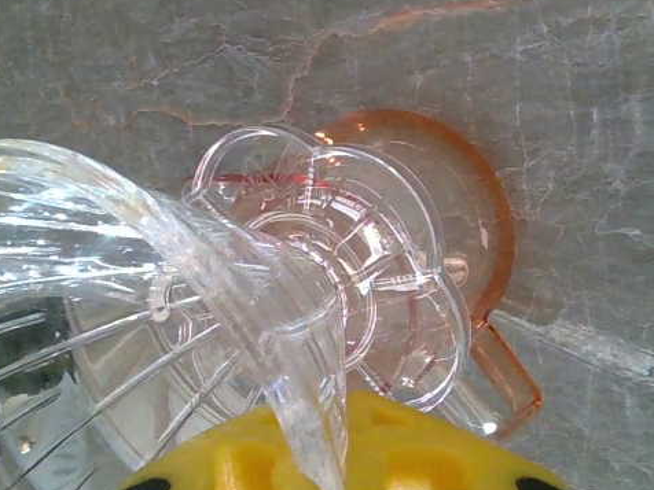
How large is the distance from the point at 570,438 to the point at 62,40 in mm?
328

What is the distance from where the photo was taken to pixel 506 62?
197 millimetres

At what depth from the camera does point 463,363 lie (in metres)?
0.204

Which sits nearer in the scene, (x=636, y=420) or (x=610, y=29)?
(x=610, y=29)

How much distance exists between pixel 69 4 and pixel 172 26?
0.245 feet

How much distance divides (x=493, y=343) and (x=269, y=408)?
164mm

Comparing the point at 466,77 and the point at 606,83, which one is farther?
the point at 466,77

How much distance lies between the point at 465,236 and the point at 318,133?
3.14 inches

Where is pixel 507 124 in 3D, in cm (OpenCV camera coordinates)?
(7.0, -4.7, 20.3)

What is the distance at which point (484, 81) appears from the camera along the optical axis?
20.3 cm

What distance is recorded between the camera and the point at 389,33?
0.704 ft

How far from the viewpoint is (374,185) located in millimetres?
218

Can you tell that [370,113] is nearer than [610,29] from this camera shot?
No

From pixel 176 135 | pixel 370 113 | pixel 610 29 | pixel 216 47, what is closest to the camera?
pixel 610 29

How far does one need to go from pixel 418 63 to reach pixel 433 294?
9.2cm

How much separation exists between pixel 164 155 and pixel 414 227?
0.148m

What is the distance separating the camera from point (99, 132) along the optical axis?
12.00 inches

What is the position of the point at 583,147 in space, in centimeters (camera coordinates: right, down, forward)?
(9.4, -3.6, 19.3)

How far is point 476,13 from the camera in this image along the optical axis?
7.78 inches

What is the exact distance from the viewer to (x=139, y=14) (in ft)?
0.889

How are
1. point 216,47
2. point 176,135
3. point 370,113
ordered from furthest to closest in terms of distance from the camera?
1. point 176,135
2. point 216,47
3. point 370,113

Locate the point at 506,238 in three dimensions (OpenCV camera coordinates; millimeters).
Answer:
(72, -3, 214)

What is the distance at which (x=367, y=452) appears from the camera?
71 millimetres
